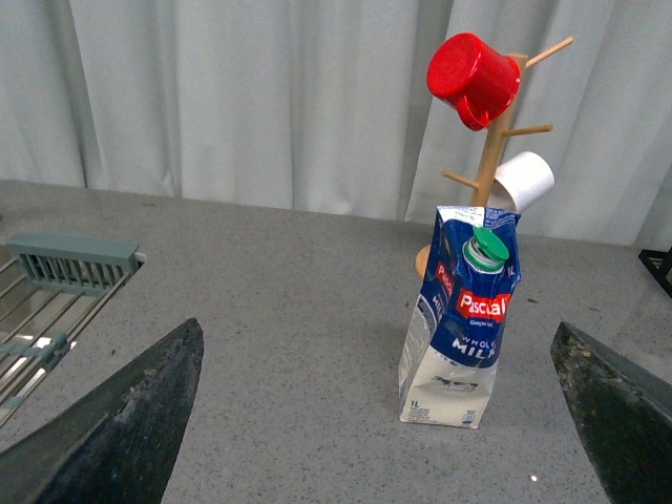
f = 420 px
What is the lateral distance, with direction, from the gripper tips to the red mug at (477, 79), in m? A rough figure will do.
Right by 0.13m.

how far forward must the claw go to be level with the red mug at (477, 79)
(in m) A rough figure will do.
Around 0.35m.

